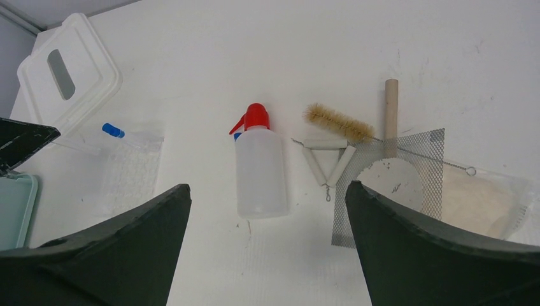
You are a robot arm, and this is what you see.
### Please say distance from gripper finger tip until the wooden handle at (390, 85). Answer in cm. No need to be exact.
24 cm

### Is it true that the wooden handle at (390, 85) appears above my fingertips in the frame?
Yes

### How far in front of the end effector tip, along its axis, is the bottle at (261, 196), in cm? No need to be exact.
8 cm

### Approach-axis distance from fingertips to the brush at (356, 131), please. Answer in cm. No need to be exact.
16 cm

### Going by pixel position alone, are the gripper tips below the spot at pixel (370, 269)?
No

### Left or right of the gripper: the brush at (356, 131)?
Right

